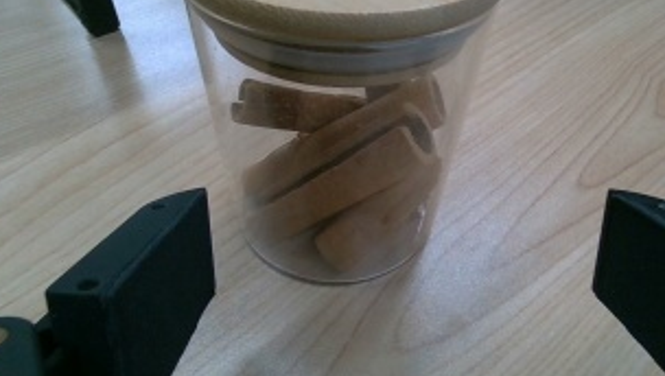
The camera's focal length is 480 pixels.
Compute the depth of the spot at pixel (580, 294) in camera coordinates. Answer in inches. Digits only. 5.7
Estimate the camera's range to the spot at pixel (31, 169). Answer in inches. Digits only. 7.0
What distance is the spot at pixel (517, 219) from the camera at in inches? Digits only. 6.4
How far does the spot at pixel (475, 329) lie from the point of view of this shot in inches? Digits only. 5.4
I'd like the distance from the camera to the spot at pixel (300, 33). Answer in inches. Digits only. 3.5
